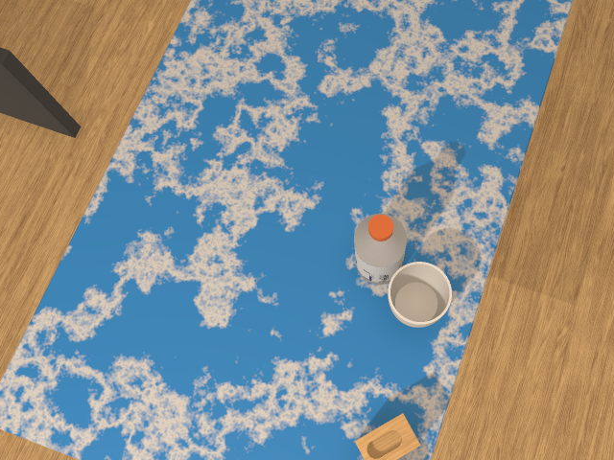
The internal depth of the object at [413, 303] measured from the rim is 2.8 inches.
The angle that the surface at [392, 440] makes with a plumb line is 90 deg.
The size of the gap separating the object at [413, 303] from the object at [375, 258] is 0.2 inches.
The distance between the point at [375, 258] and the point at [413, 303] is 5.4 inches.
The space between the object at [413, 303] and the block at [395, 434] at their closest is 4.4 inches.
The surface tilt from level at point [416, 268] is 85 deg.
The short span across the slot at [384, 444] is 0.9 inches.
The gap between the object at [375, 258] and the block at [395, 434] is 7.1 inches.
